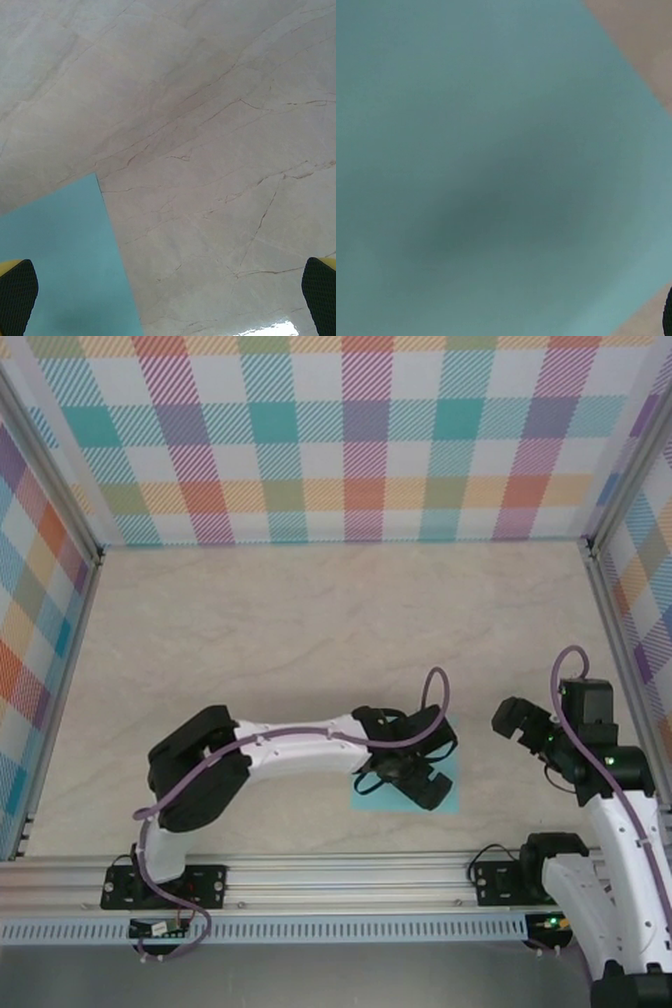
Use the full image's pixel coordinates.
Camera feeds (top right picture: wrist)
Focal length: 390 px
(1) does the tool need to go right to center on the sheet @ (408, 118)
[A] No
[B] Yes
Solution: A
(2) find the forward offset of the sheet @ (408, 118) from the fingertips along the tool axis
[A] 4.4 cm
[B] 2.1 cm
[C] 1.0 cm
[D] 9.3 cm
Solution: A
